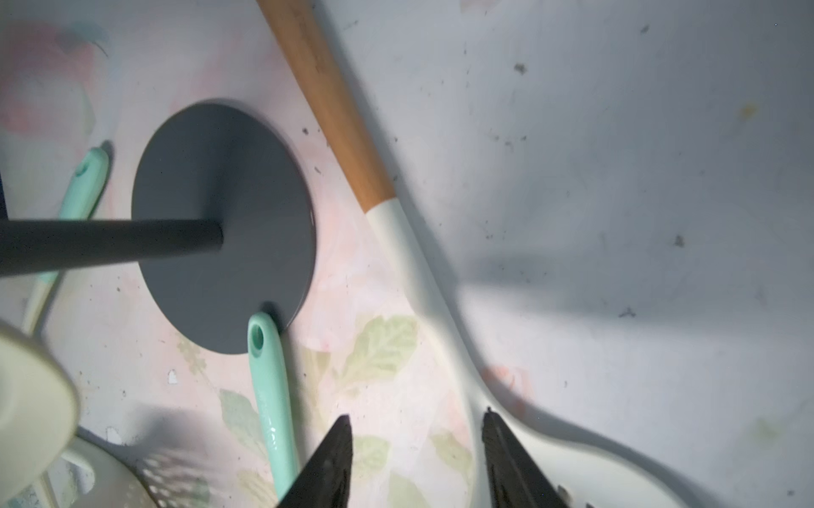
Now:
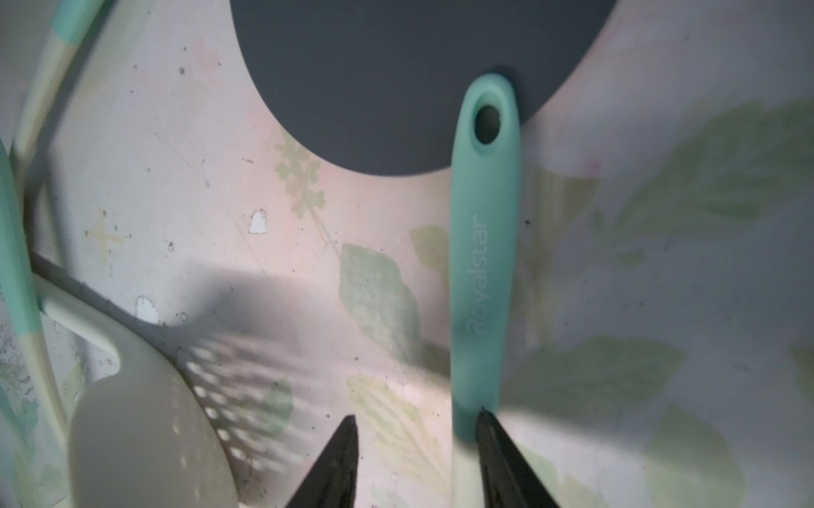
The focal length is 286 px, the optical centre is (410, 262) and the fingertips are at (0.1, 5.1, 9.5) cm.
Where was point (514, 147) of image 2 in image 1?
[272, 349]
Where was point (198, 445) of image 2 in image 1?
out of view
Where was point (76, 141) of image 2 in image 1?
[58, 328]
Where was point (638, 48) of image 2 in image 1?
[329, 290]
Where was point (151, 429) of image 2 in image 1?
out of view
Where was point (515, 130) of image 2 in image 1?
[272, 339]
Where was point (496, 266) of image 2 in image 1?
[274, 411]
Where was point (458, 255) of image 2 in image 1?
[258, 406]
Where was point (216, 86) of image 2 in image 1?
[138, 298]
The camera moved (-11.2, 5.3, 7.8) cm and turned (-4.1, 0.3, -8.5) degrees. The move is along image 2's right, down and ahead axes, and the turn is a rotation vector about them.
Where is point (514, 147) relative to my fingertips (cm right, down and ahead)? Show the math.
In image 1: (272, 349)
Lens distortion: small
With the camera's turn undone = (272, 349) rotated by (4.1, -0.3, 8.5) degrees = (263, 306)
Parallax in x = 263 − 514 = -251 px
Pixels from centre = 263 − 410 = -147 px
Depth = (focal length × move right − pixels from centre × move ahead) ÷ parallax = (286 × (-11.2) − (-147) × 7.8) ÷ (-251) = (-3203.2 − (-1146.6)) ÷ (-251) = -2056.6 ÷ (-251) = 8.2 cm
Right of the camera ≈ 3.0 cm
Down from the camera ≈ -3.1 cm
From the fingertips = (right, down, depth) − fingertips = (3.0, -3.1, 8.2) − (0.1, 5.1, 9.5) = (2.9, -8.2, -1.3) cm
Is that point where the fingertips would close? no
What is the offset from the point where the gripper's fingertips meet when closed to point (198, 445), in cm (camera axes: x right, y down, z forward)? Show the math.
In image 1: out of view, so can't triangulate
Depth by eye ≈ 12.2 cm
Right of the camera ≈ -9.1 cm
Down from the camera ≈ 7.3 cm
From the fingertips = (right, down, depth) − fingertips = (-9.1, 7.3, 12.2) − (0.1, 5.1, 9.5) = (-9.2, 2.2, 2.7) cm
Is that point where the fingertips would close? no
